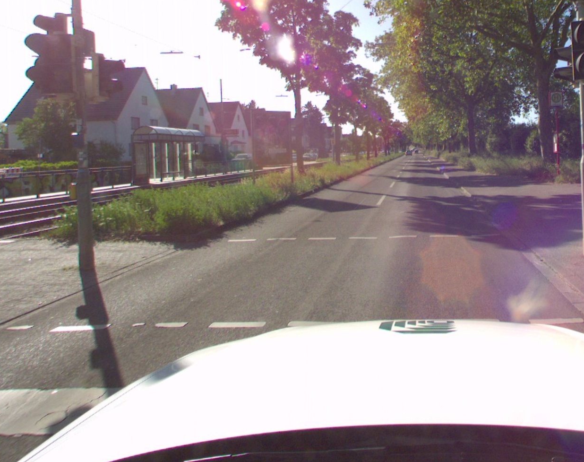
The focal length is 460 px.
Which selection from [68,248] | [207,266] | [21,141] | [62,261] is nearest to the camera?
[207,266]

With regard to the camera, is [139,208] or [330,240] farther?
[139,208]

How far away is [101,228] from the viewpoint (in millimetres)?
9667

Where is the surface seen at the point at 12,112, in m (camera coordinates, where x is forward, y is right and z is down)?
(54.80, -27.73, -12.59)

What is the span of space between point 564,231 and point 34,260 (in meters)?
8.10

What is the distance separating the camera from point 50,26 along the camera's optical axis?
677cm

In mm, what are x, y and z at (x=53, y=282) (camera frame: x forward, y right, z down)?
(6492, -2657, 511)

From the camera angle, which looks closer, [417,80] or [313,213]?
[313,213]

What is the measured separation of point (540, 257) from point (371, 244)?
2.68 metres

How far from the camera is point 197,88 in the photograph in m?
67.5

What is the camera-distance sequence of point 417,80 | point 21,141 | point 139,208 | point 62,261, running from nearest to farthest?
point 62,261, point 139,208, point 417,80, point 21,141

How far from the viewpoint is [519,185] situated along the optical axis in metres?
14.5

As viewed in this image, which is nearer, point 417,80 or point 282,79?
point 282,79

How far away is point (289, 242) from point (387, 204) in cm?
515

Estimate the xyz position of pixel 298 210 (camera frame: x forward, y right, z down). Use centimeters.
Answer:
(1237, 27, -53)

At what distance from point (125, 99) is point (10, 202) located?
121 feet

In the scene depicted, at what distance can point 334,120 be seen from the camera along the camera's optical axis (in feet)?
96.8

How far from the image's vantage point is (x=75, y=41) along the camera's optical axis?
644 cm

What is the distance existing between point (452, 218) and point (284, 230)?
351 cm

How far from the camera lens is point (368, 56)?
38694mm

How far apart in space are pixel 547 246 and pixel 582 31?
304 cm

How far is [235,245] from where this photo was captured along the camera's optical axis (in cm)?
823

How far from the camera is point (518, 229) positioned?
25.4ft
